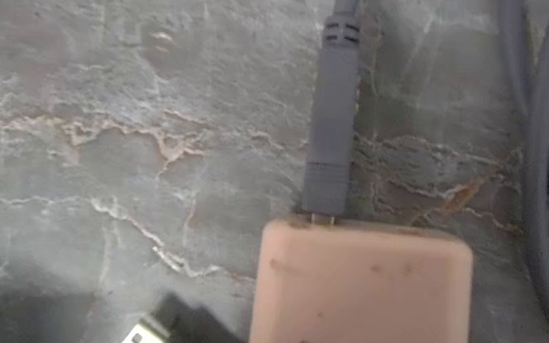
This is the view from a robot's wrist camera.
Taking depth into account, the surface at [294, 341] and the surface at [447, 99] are 6.8 centimetres apart.
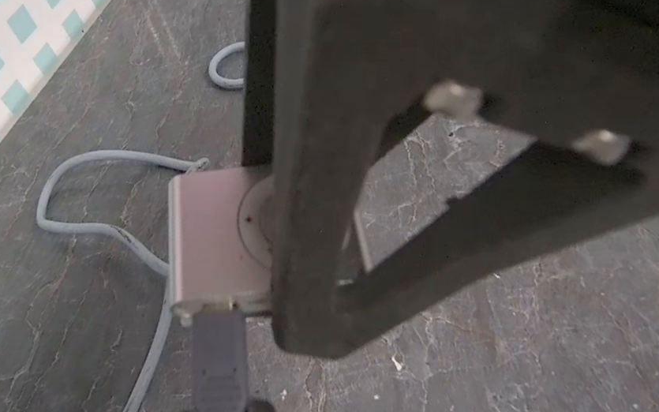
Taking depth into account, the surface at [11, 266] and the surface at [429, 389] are 30.5 centimetres apart.
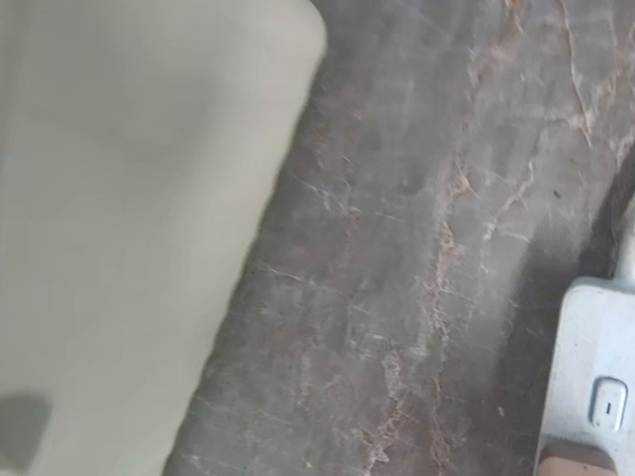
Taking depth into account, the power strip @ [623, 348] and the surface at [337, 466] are 15.1 centimetres apart.
